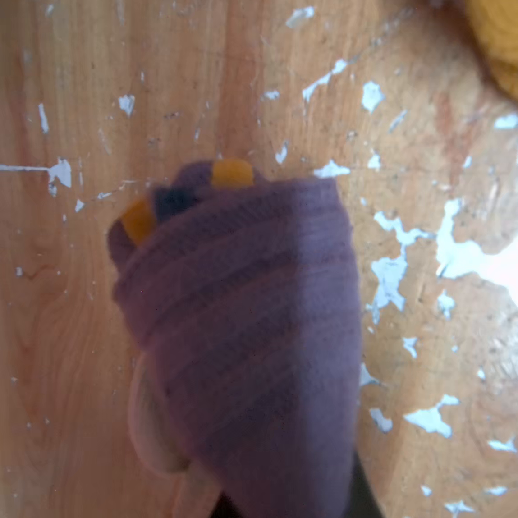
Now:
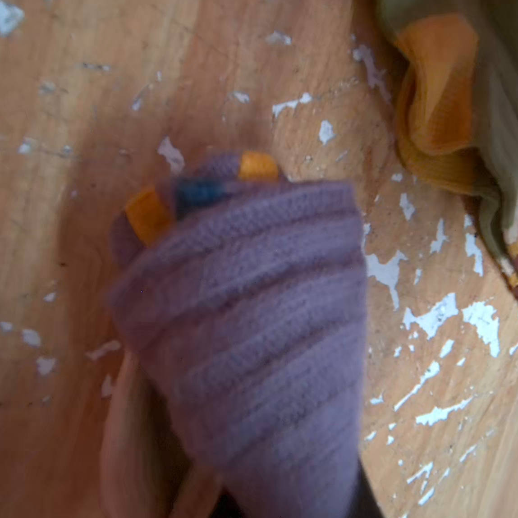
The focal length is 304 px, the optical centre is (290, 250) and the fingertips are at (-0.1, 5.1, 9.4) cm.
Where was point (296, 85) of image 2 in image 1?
[326, 56]
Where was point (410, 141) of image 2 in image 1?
[500, 62]
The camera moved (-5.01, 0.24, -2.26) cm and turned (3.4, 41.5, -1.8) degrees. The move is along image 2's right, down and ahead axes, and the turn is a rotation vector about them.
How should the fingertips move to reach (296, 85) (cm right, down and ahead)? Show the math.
In image 1: (326, 56)
Lens distortion: small
With the camera's turn undone = (326, 56) rotated by (-3.4, -41.5, 1.8) degrees = (90, 44)
Parallax in x = 90 - 296 = -206 px
Pixels from centre = 90 - 290 = -200 px
Depth = (focal length · move right - pixels from centre · move ahead) / parallax = (304 · (-5.01) - (-200) · (-2.26)) / (-206) = (-1523.04 - 452) / (-206) = -1975.04 / (-206) = 9.6 cm
Right of the camera ≈ 0.2 cm
Down from the camera ≈ -4.9 cm
From the fingertips = (right, down, depth) - fingertips = (0.2, -4.9, 9.6) - (-0.1, 5.1, 9.4) = (0.3, -10.0, 0.2) cm
Between the fingers? no
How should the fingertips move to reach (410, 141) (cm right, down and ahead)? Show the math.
In image 1: (500, 62)
Lens distortion: small
With the camera's turn undone = (500, 62) rotated by (-3.4, -41.5, 1.8) degrees = (256, 118)
Parallax in x = 256 - 410 = -154 px
Pixels from centre = 256 - 290 = -34 px
Depth = (focal length · move right - pixels from centre · move ahead) / parallax = (304 · (-5.01) - (-34) · (-2.26)) / (-154) = (-1523.04 - 76.84) / (-154) = -1599.88 / (-154) = 10.4 cm
Right of the camera ≈ 4.1 cm
Down from the camera ≈ -3.5 cm
From the fingertips = (right, down, depth) - fingertips = (4.1, -3.5, 10.4) - (-0.1, 5.1, 9.4) = (4.2, -8.6, 1.0) cm
Between the fingers? no
